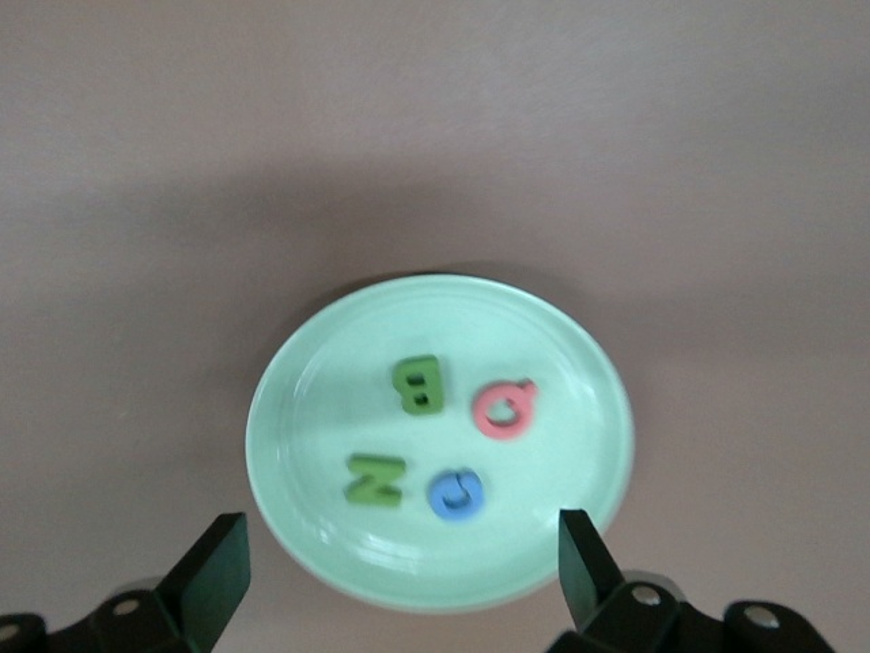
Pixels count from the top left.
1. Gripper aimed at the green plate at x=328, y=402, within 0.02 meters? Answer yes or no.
No
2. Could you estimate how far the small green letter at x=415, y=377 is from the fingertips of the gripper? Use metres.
0.119 meters
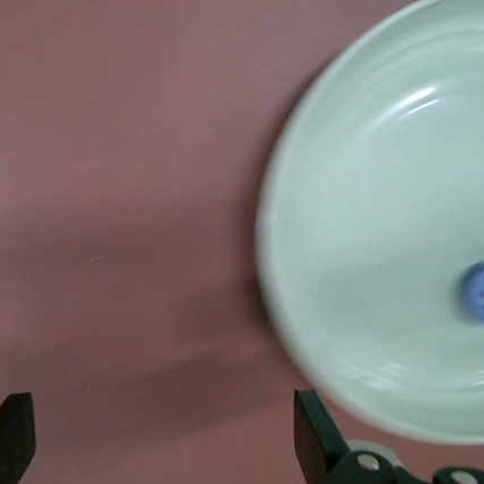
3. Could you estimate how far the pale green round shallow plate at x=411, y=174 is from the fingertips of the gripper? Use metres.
0.148 meters
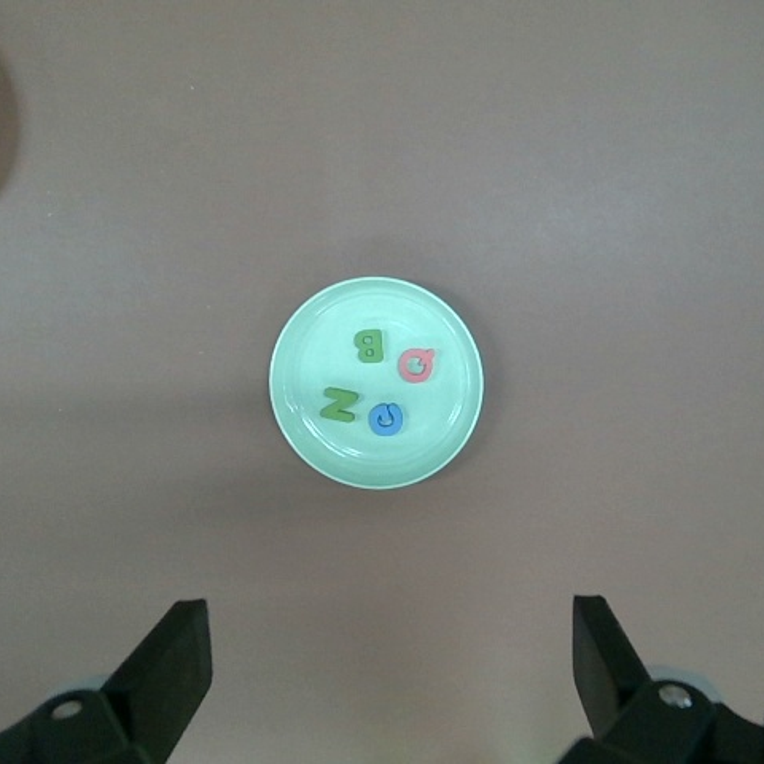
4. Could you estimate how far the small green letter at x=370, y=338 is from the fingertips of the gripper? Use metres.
0.435 meters
